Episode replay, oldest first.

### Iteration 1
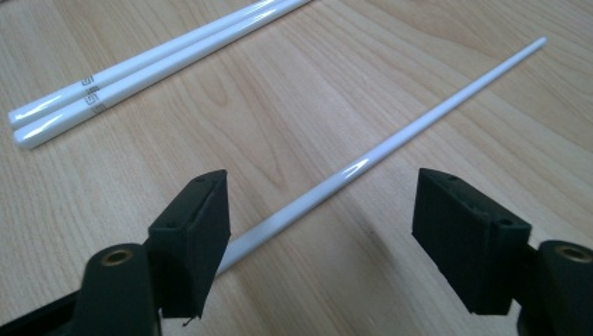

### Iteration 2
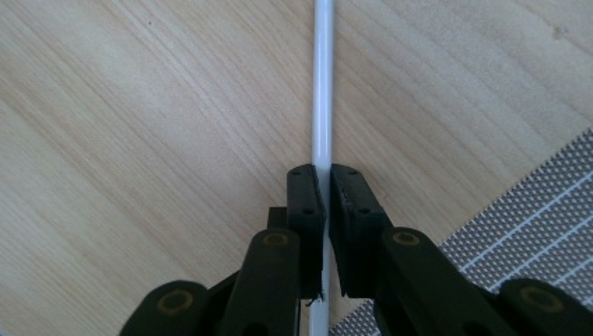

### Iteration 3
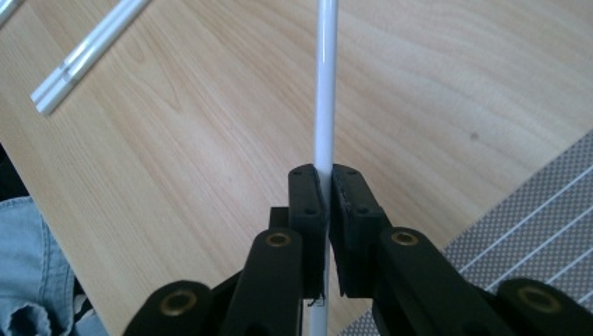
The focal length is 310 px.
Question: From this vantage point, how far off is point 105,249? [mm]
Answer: The camera is 195 millimeters from point 105,249.

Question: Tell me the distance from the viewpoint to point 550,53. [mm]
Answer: About 149 millimeters from the camera.

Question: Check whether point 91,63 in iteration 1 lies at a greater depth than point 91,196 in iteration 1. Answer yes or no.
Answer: Yes

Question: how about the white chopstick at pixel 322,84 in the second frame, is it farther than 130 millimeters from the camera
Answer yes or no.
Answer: No

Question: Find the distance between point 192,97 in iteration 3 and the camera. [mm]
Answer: Roughly 195 millimeters from the viewpoint.

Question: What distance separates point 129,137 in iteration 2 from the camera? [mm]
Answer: The depth is 111 millimeters.

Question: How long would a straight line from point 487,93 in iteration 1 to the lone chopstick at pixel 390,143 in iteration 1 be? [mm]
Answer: They're about 60 millimeters apart.

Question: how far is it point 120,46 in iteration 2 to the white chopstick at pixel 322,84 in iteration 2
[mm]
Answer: The distance is about 72 millimeters.

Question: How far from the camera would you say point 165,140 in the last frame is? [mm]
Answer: The depth is 195 millimeters.

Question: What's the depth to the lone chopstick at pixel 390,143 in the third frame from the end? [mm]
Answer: I'd say 134 millimeters.

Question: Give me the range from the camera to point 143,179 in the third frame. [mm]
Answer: Approximately 195 millimeters.

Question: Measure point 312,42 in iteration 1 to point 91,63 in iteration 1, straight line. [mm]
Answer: 111 millimeters

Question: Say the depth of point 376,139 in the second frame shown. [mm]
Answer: About 105 millimeters.

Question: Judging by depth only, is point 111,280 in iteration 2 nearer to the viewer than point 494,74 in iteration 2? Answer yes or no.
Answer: No

